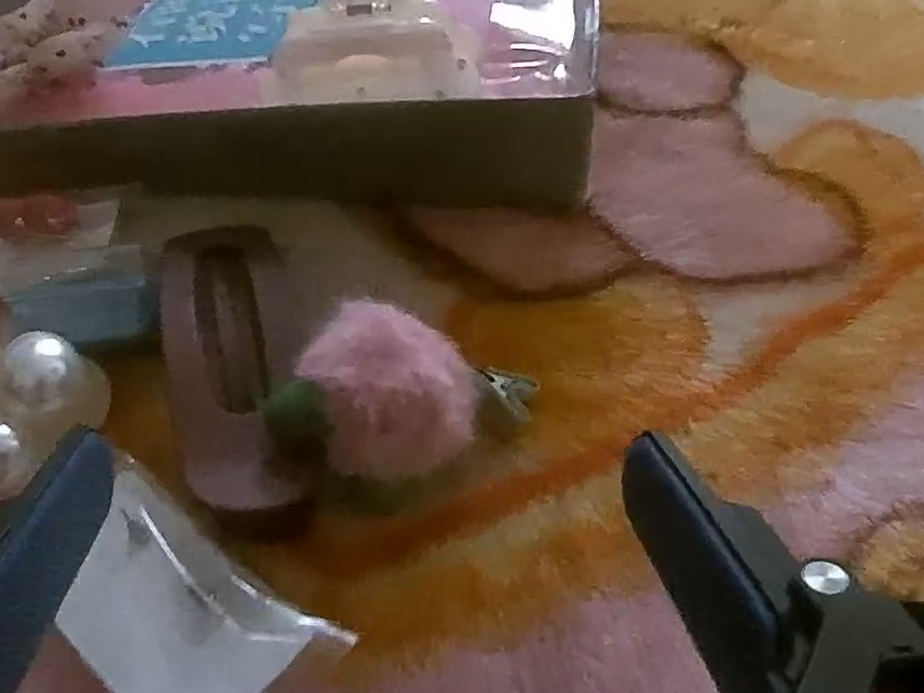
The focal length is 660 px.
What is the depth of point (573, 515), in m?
0.132
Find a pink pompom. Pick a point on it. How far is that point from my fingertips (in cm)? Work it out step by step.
Where the fingertips would meet: pixel (372, 439), depth ≈ 12.9 cm
Pink pompom: pixel (394, 383), depth ≈ 12.6 cm
Forward = object depth − fingertip depth = 12.6 − 12.9 = -0.3 cm
Right of the fingertips ≈ 0.4 cm
Down from the fingertips ≈ -1.2 cm
Straight-line distance = √(forward² + right² + down²) = √((-0.3)² + 0.4² + (-1.2)²) = 1.3 cm
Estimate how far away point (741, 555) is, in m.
0.072
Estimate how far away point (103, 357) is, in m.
0.177
